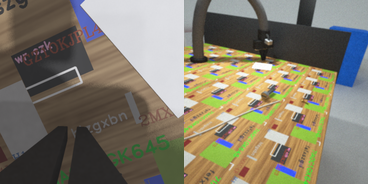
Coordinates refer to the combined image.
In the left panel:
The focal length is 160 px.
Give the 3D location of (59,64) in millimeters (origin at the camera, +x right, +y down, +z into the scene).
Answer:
(-24, -20, 115)

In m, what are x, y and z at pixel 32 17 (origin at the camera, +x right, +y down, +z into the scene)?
(-0.042, -0.053, 0.109)

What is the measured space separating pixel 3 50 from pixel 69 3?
59mm

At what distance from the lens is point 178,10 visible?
0.105 metres

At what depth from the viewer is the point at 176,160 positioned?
125mm

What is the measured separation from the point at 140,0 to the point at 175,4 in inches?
0.87

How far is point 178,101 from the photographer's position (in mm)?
115

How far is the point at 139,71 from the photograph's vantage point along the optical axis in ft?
0.368

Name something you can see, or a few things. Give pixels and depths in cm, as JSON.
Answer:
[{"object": "tile", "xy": [159, 44], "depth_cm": 10.9}]

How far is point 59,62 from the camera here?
11.4 centimetres

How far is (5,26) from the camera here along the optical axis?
0.111 m

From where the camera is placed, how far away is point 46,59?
0.114 metres

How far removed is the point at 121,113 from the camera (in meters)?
0.120
